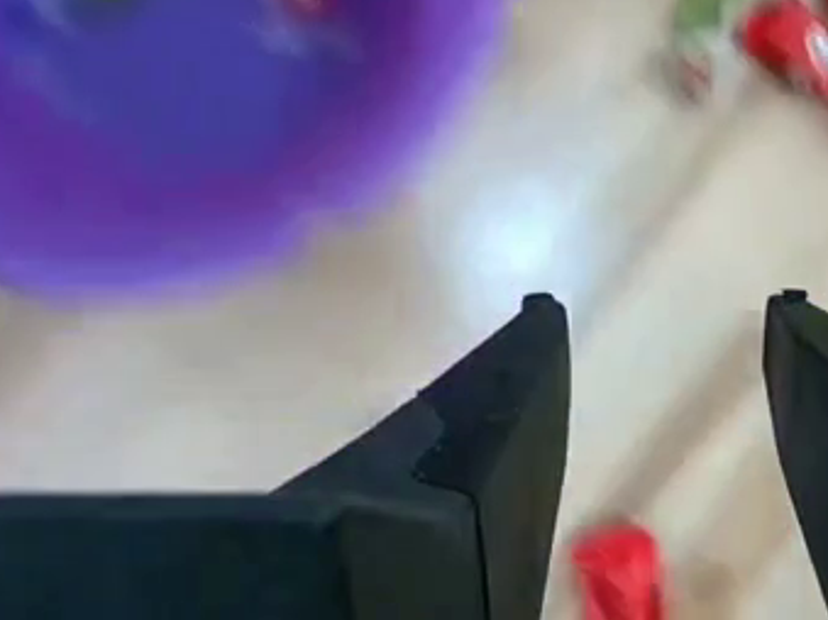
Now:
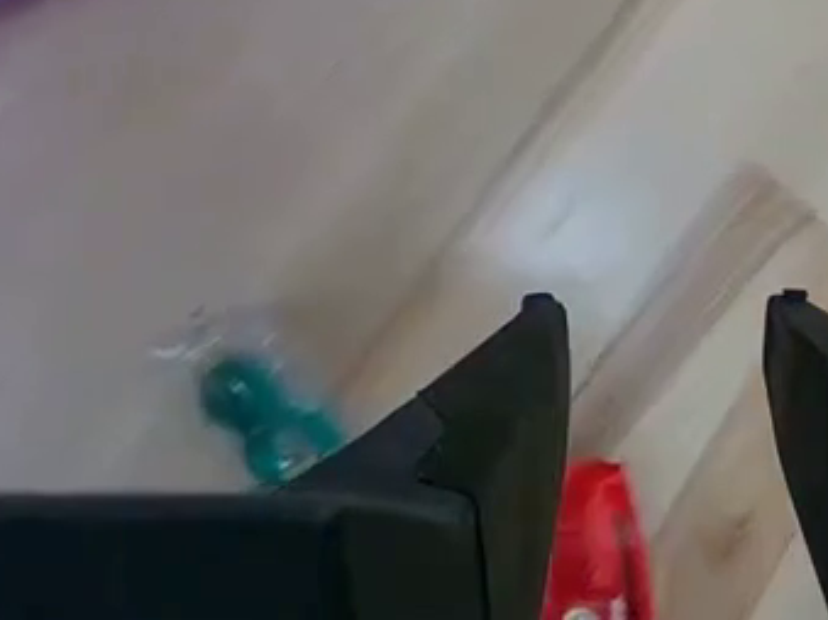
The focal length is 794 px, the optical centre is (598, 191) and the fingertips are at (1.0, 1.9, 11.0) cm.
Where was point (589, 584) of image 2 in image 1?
out of view
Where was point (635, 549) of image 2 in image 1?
[659, 593]
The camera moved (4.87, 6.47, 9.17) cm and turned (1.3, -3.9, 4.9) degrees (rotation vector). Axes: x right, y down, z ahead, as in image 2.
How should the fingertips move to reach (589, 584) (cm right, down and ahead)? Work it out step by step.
In image 1: out of view, so can't triangulate
Depth ≈ 20.7 cm
Right of the camera ≈ -0.2 cm
Down from the camera ≈ 10.4 cm
From the fingertips = (right, down, depth) − fingertips = (-0.2, 10.4, 20.7) − (1.0, 1.9, 11.0) = (-1.2, 8.5, 9.7) cm
Is that point where the fingertips would close? no
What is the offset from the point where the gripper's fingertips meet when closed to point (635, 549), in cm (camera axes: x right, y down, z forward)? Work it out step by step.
In image 1: (659, 593)
Lens distortion: small
With the camera's turn undone = (659, 593) rotated by (-1.3, 3.9, -4.9) degrees = (750, 611)
Disparity in x = 750 − 635 = 115 px
Pixels from centre = 750 − 598 = 152 px
Depth = (focal length × move right − pixels from centre × move ahead) ÷ disparity = (794 × 4.87 − 152 × 9.17) ÷ 115 = (3866.78 − 1393.84) ÷ 115 = 2472.94 ÷ 115 = 21.5 cm
Right of the camera = (x − centre x) × depth ÷ focal length = (635 − 598) × 21.5 ÷ 794 = 1.0 cm
Down from the camera = (y − centre y) × depth ÷ focal length = (549 − 191) × 21.5 ÷ 794 = 9.7 cm
From the fingertips = (right, down, depth) − fingertips = (1.0, 9.7, 21.5) − (1.0, 1.9, 11.0) = (0.0, 7.8, 10.5) cm
Is that point where the fingertips would close? no
